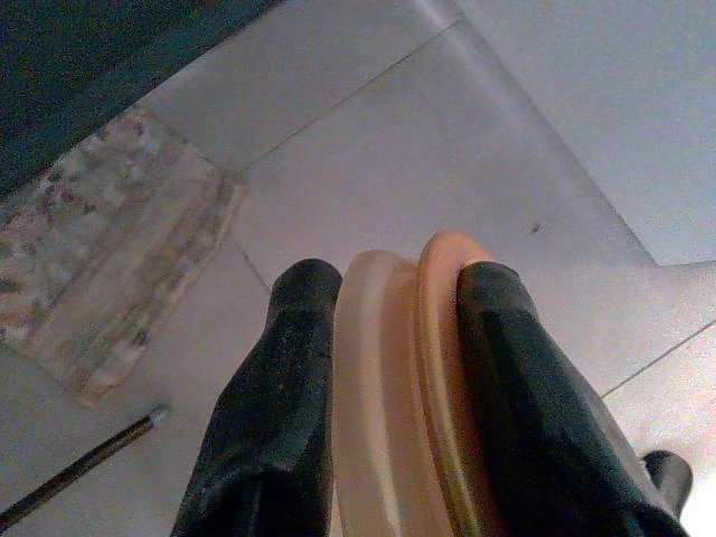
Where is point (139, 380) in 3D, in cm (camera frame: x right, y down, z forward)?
(-34.1, 17.4, 70.1)

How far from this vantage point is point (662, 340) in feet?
2.105

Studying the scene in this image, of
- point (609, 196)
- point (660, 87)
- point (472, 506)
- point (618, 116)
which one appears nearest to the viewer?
point (472, 506)

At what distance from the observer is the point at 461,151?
691 millimetres

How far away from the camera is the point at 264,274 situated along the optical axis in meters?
0.701

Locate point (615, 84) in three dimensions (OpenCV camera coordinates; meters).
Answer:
(0.283, -0.204, 0.505)

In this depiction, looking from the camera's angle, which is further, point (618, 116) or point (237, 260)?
point (237, 260)

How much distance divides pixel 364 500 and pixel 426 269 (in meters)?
0.045

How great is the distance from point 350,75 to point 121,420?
639mm

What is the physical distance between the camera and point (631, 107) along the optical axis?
50.6cm

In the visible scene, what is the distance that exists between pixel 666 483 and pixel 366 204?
55.5 cm

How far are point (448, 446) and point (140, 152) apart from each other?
2.523ft

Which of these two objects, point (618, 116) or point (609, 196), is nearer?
point (618, 116)

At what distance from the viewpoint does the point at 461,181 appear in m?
0.687

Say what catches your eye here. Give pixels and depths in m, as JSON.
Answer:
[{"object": "thin rod", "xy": [79, 470], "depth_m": 0.611}, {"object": "patterned mat", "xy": [102, 269], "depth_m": 0.713}]

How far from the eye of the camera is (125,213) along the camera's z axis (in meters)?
0.715

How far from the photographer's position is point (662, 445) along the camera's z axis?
2.075 feet

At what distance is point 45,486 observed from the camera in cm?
60.0
